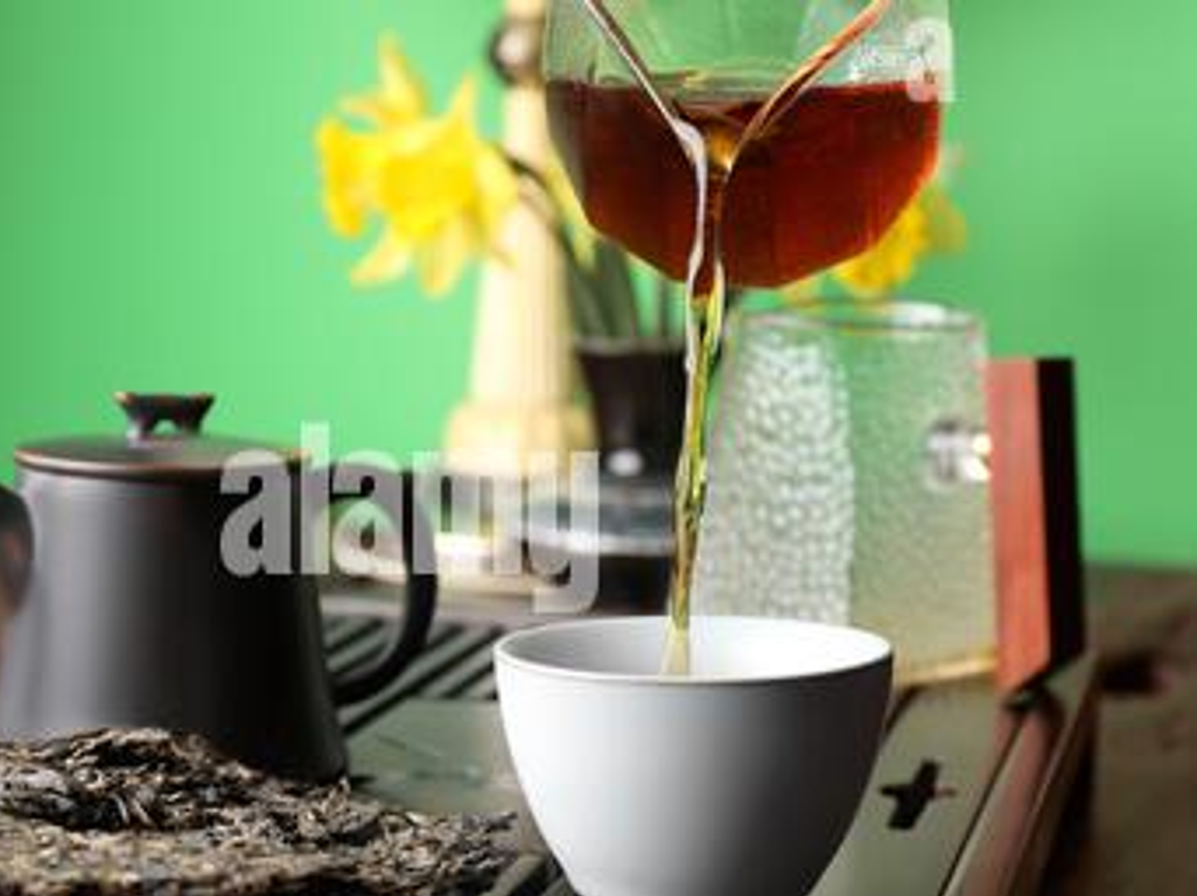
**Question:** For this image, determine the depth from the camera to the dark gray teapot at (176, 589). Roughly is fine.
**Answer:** Around 922 mm.

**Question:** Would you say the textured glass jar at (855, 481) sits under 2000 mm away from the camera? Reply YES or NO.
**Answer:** YES.

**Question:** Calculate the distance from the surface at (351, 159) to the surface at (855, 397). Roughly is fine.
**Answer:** Around 263 mm.

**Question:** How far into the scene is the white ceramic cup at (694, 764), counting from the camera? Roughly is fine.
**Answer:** Around 795 mm.

